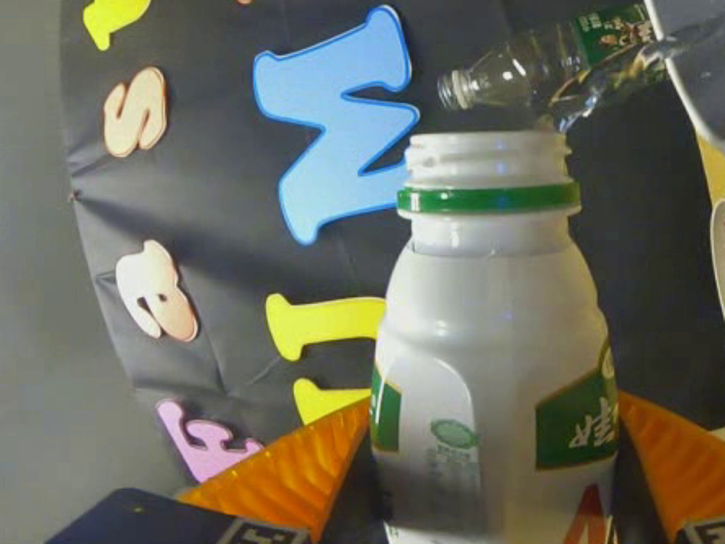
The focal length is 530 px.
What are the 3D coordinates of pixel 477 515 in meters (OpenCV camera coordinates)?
(0.020, 0.059, 0.100)

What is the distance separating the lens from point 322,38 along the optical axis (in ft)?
2.626

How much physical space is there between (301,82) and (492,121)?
33.8 cm

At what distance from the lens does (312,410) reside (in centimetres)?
98.4

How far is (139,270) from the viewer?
1.130m

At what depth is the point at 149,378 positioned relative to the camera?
1.207 meters

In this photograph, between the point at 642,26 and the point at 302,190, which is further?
the point at 302,190

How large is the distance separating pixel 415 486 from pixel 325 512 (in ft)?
0.077

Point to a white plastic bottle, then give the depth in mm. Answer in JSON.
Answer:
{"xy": [489, 391], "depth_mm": 94}

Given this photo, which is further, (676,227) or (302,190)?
(302,190)

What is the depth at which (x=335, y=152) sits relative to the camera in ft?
2.758

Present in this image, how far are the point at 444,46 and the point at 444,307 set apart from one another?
73.4 centimetres

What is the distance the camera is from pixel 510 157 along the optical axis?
0.090 meters

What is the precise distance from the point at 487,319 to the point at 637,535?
0.059m

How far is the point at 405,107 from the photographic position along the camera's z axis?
768 mm

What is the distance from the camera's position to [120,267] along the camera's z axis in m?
1.163

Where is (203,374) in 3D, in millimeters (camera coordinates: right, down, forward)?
(-348, 258, 1103)

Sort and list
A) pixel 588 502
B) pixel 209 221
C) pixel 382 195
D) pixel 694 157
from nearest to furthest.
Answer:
1. pixel 588 502
2. pixel 694 157
3. pixel 382 195
4. pixel 209 221

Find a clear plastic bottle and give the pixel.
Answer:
(546, 64)
